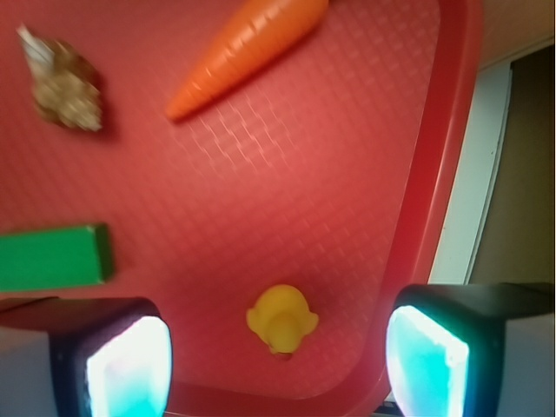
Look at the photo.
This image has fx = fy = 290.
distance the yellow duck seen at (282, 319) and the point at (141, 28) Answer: 0.162 m
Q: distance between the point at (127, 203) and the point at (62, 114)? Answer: 0.050 m
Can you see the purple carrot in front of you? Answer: I can see a carrot, but it's orange rather than purple.
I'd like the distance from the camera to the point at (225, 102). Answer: 0.143 m
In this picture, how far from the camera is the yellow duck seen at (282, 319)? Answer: 0.140 m
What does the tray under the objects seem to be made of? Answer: It seems to be made of plastic with a textured surface.
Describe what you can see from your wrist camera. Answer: I'm looking down into a tray with a few small objects spread out in it: a carrot, a green block, a small yellow item that looks like a toy duck, and a brownish, shell-like object. My two gripper fingers are at the bottom corners of the view, with bright bluish-green glowing tips. Past the tray's edge on the right there's a pale strip and a brown surface.
